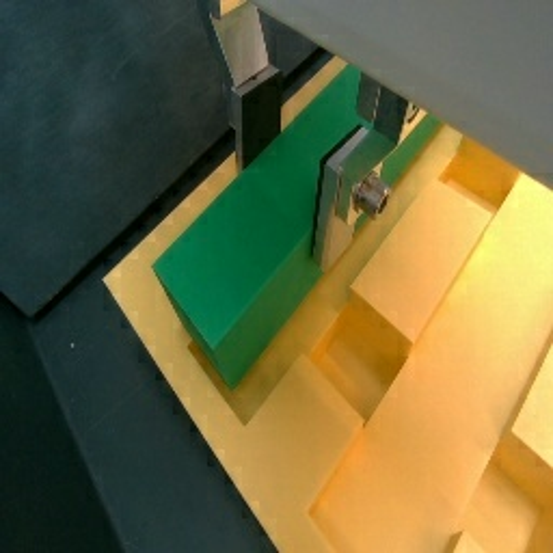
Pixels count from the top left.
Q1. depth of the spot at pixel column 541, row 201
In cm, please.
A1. Approximately 17.4cm.

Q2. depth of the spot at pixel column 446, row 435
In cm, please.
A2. Approximately 13.2cm.

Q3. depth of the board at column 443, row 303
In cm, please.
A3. Approximately 15.6cm.

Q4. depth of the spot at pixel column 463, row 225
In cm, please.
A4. Approximately 16.3cm.

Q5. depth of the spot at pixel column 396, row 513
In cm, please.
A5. Approximately 12.3cm.

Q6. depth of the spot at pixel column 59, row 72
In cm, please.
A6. Approximately 23.6cm.

